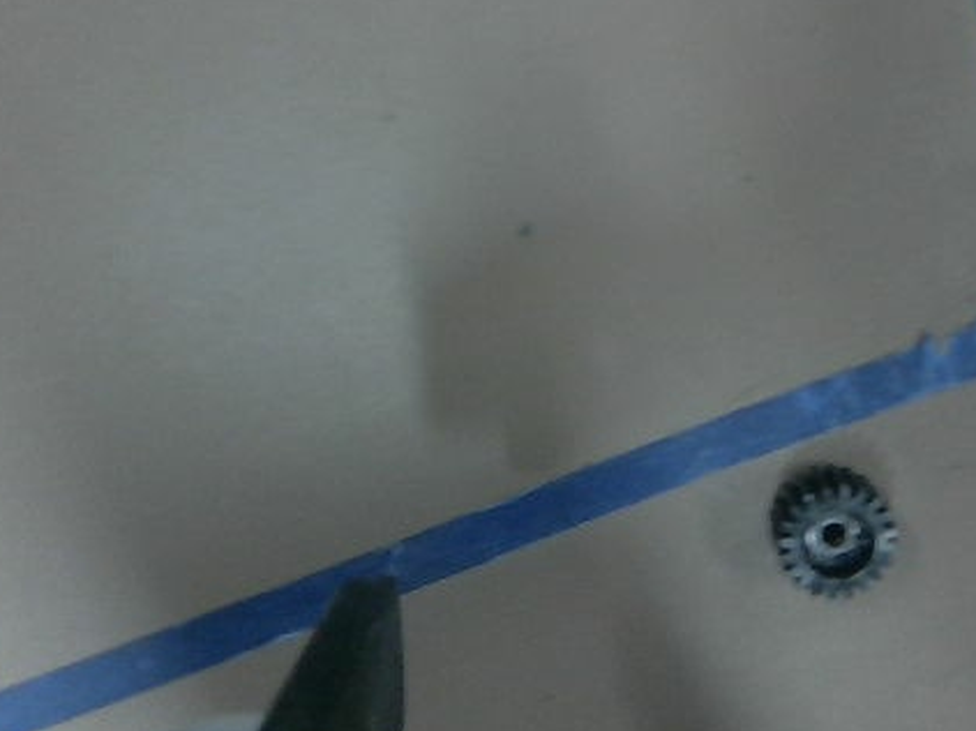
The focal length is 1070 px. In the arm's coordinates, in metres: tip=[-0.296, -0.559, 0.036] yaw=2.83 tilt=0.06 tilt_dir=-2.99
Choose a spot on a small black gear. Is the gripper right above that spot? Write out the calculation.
Small black gear: pixel (831, 520)
Where the gripper would land: (693, 500)
Gap right in the image ≈ 0.026 m
Gap up in the image ≈ -0.004 m
Image right, in the arm's axes = (cos(yaw), sin(yaw)) = (cos(2.83), sin(2.83)) = (-0.952, 0.307)
Image up, in the arm's axes = (-sin(yaw), cos(yaw)) = (-0.307, -0.952)
Move = gap right × image right + gap up × image up = 0.026 × (-0.952, 0.307) + (-0.004) × (-0.307, -0.952) = (-0.024, 0.012) m
Goal = tip + move = (-0.296, -0.559) + (-0.024, 0.012) = (-0.320, -0.547) m
Distance to move = √((-0.024)² + 0.012²) = 0.027 m
Lined up (within 0.02 m)? 0.027 ≥ 0.02, so no
